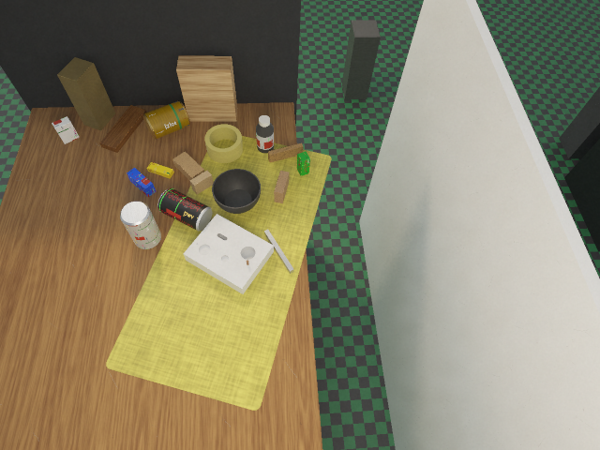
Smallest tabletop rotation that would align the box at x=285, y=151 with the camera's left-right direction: 20°
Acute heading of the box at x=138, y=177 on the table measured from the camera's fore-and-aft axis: 52°
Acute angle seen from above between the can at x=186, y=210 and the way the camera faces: 65°
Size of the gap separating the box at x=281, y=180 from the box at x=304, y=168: 39 mm
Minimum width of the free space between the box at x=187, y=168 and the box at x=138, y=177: 86 mm
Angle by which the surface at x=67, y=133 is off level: 90°
